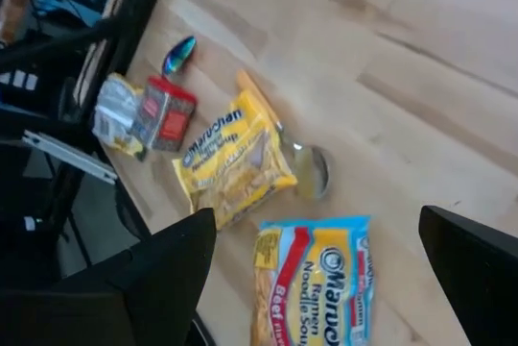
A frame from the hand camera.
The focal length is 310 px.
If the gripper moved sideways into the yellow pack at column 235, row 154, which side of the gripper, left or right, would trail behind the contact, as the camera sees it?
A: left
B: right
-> B
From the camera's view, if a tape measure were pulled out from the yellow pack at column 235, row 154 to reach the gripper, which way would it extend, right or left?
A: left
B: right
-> B
